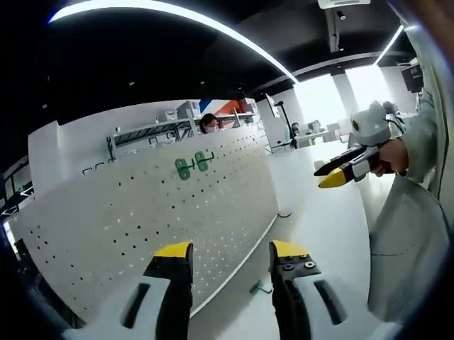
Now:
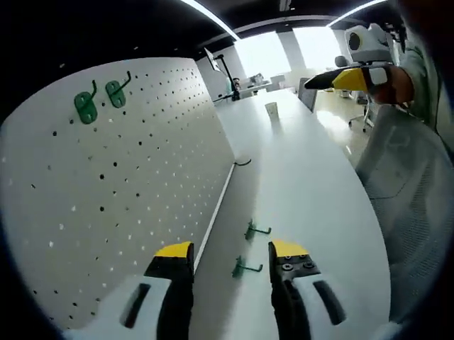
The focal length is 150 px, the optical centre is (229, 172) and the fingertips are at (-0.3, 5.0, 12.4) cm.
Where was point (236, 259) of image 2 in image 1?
[255, 282]
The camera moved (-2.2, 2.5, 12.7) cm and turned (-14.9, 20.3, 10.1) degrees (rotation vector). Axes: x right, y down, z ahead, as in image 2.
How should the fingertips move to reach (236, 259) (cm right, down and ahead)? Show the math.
Same point in image 1: (255, 282)
Lens distortion: too large to triangulate
Depth by eye ≈ 22.2 cm
Right of the camera ≈ 1.1 cm
Down from the camera ≈ 14.7 cm
Offset = (right, down, depth) − fingertips = (1.1, 14.7, 22.2) − (-0.3, 5.0, 12.4) = (1.4, 9.7, 9.8) cm
Between the fingers? no
